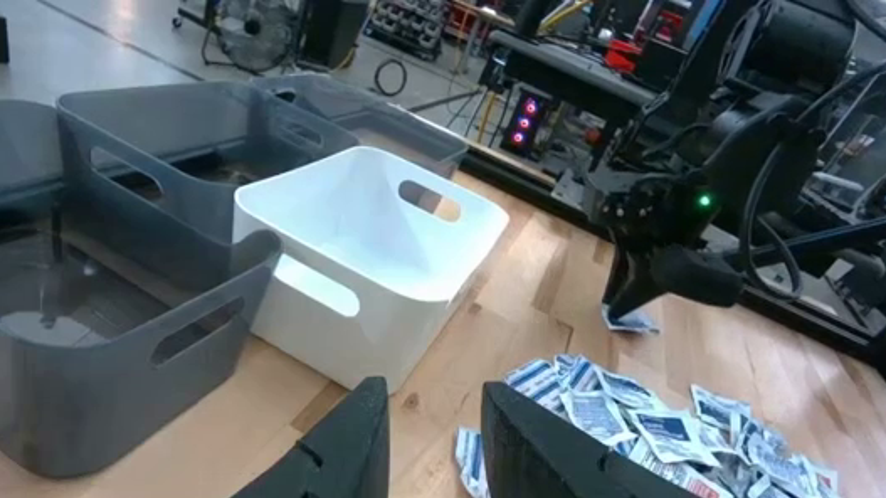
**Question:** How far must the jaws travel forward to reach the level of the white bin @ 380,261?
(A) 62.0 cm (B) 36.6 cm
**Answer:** (B) 36.6 cm

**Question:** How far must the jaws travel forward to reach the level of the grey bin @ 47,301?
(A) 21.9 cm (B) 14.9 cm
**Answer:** (A) 21.9 cm

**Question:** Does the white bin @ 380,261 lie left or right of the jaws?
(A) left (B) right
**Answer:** (A) left

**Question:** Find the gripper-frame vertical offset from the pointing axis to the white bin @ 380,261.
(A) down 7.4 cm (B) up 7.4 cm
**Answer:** (A) down 7.4 cm

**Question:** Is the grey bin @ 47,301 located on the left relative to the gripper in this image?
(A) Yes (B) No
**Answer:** (A) Yes

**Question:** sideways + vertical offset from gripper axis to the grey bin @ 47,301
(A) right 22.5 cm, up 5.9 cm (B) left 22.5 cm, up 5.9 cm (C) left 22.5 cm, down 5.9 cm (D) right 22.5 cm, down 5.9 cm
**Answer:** (C) left 22.5 cm, down 5.9 cm

